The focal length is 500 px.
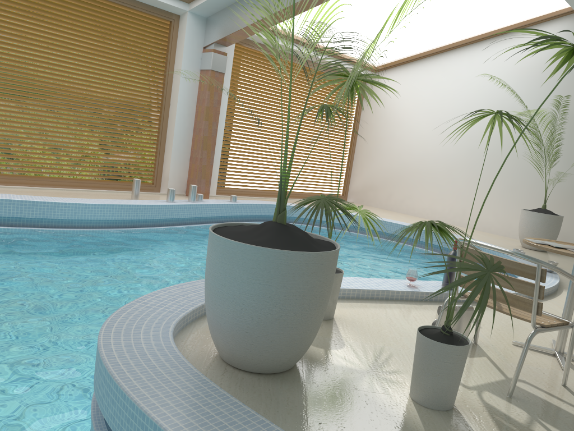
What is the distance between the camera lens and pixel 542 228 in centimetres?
823

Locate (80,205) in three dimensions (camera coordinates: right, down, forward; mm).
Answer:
(-2490, -125, 6007)

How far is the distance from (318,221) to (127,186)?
11.3 ft

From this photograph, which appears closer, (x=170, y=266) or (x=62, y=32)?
(x=170, y=266)

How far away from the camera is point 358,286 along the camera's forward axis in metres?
4.00

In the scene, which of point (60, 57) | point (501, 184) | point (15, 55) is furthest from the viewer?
point (501, 184)

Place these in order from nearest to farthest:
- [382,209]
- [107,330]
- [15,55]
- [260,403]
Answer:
[260,403], [107,330], [15,55], [382,209]

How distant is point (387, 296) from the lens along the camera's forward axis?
158 inches

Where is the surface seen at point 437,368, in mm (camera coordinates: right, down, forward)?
(685, 697, 2261)

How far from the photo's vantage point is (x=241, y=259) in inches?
87.1

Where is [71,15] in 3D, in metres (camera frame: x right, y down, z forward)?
(-3.21, -2.97, 7.41)

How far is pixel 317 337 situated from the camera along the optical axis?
2.98 m

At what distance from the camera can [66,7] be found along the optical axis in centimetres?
728

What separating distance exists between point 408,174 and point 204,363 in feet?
31.5

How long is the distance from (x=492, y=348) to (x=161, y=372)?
7.21ft

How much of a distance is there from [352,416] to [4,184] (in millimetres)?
6555

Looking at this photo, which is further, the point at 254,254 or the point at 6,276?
the point at 6,276

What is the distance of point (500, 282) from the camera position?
2726 millimetres

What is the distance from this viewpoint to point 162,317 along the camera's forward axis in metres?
2.72

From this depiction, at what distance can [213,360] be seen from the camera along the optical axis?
247cm

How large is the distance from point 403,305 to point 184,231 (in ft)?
12.6

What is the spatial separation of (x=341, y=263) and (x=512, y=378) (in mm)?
3837

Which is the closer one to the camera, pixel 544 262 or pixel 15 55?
pixel 544 262
